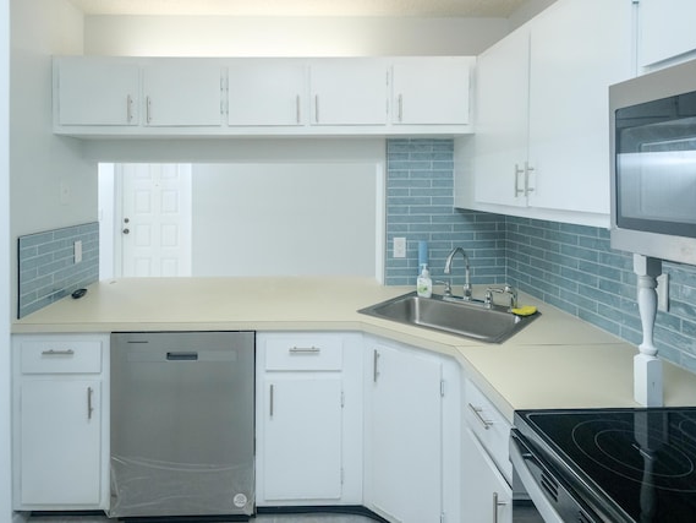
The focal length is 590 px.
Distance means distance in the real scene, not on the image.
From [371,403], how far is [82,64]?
6.37ft

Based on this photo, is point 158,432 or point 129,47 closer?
point 158,432

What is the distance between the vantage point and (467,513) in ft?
6.08

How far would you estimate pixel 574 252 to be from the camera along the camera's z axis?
2334 mm

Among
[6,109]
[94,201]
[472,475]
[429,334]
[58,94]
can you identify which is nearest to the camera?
[6,109]

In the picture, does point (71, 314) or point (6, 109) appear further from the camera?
point (71, 314)

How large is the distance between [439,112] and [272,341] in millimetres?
1265

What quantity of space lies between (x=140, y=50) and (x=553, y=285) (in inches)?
90.5

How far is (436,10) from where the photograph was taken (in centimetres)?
289

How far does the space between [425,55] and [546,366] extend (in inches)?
73.7

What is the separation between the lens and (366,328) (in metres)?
2.37

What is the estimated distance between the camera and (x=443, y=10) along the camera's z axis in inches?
114

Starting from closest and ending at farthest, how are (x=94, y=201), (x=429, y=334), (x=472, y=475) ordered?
(x=472, y=475) < (x=429, y=334) < (x=94, y=201)

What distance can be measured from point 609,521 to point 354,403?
1.57m

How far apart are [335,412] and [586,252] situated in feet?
3.84

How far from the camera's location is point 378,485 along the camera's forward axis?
2.39 m

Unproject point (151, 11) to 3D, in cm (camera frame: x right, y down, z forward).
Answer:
(-97, -122, 291)

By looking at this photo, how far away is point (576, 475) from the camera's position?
1.05m

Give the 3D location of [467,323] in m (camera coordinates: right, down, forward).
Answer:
(0.53, 0.28, 2.60)

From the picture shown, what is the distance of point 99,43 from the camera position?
299 centimetres

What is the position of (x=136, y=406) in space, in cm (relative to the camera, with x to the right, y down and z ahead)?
(-84, 58, 237)

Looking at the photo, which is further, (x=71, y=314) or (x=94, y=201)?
(x=94, y=201)

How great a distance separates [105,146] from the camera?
3001mm
